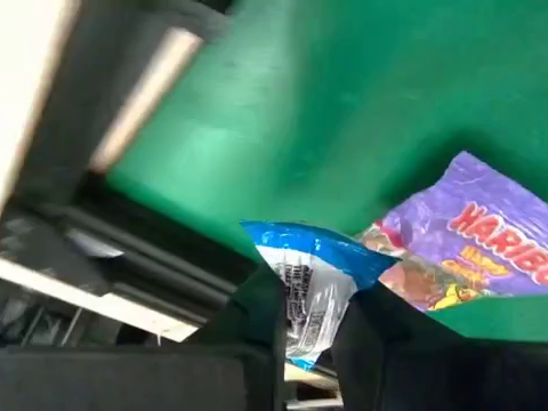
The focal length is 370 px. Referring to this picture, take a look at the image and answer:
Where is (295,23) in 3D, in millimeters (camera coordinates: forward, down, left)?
(92, -45, -5)

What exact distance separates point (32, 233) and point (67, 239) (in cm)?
1.4

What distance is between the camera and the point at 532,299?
17.9cm

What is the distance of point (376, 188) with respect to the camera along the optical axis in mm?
133

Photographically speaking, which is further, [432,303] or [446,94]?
[432,303]

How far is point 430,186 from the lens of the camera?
0.415 feet

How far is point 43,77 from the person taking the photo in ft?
0.320

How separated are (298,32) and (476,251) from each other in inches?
3.53

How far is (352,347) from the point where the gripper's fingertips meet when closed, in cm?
3.5

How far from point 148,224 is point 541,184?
0.485ft

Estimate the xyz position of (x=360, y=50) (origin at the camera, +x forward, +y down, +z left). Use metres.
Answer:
(0.094, -0.039, -0.022)

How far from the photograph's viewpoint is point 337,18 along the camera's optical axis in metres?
0.089

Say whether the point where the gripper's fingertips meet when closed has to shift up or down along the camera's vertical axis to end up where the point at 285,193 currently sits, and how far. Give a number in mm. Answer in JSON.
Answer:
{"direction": "up", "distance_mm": 25}

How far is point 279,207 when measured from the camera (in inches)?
5.89

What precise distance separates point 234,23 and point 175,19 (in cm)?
1.9

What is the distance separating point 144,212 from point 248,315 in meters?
0.106

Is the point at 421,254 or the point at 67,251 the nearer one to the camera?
the point at 421,254

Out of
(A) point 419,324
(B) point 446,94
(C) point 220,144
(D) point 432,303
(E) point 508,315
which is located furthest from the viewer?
(E) point 508,315

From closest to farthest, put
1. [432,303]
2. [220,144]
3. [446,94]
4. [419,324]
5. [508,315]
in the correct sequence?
1. [419,324]
2. [446,94]
3. [220,144]
4. [432,303]
5. [508,315]

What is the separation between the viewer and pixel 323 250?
8.0 cm

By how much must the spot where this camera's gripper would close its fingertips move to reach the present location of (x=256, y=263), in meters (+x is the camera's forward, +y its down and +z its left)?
(0.077, 0.009, 0.019)

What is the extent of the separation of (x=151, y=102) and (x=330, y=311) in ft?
0.273

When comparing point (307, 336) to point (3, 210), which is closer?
point (307, 336)

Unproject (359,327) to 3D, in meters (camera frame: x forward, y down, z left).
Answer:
(0.071, 0.023, -0.016)

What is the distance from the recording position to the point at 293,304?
8.3cm

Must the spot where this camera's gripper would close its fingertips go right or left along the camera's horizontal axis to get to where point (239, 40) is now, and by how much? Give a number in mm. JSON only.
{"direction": "left", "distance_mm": 19}

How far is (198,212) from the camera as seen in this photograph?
6.34 inches
